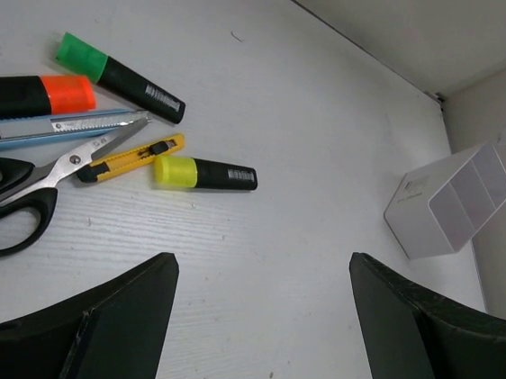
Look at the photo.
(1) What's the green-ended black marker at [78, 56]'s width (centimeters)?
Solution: 2.4 cm
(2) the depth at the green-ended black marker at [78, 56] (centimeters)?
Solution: 26.5 cm
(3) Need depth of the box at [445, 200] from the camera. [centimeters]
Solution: 50.8 cm
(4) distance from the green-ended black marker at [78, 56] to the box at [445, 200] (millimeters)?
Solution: 473 mm
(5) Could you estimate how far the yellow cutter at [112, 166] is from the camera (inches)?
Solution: 10.7 in
